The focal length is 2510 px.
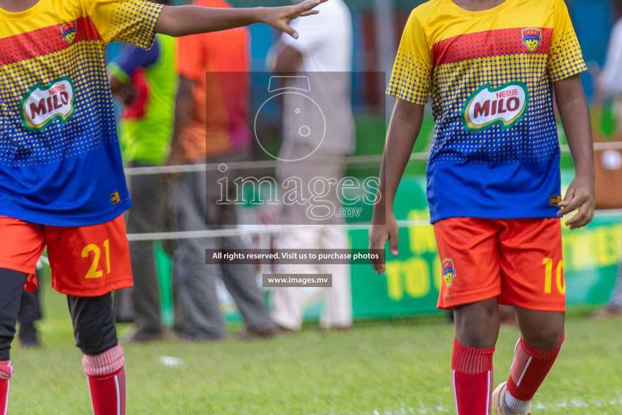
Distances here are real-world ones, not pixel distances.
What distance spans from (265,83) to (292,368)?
35.1 feet

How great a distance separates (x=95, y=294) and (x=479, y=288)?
121cm

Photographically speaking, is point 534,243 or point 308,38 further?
point 308,38

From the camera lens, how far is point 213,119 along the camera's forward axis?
655 inches

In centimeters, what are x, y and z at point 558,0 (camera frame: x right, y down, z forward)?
(77, -65, 783)

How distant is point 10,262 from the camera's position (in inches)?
303

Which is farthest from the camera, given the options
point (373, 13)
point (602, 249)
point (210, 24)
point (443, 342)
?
point (373, 13)

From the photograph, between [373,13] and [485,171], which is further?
[373,13]

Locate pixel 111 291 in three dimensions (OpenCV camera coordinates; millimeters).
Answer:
(-630, 265, 7945)

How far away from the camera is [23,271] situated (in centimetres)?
776

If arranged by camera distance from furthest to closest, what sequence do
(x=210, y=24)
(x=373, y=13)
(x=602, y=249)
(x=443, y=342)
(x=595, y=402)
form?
(x=373, y=13)
(x=602, y=249)
(x=443, y=342)
(x=595, y=402)
(x=210, y=24)

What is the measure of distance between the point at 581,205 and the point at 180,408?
14.0 feet

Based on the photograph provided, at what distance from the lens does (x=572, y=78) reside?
7.79 metres

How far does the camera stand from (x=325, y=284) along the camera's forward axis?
1732 cm

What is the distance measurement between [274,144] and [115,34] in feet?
50.3

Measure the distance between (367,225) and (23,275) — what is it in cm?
748

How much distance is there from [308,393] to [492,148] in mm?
4506

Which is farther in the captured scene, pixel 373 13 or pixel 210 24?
pixel 373 13

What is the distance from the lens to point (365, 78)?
104 feet

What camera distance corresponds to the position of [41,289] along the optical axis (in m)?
21.9

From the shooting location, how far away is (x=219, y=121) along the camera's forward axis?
1666 cm

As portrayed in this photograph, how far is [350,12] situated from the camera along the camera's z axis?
1265 inches

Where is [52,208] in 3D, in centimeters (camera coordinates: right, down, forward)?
(-80, 0, 771)
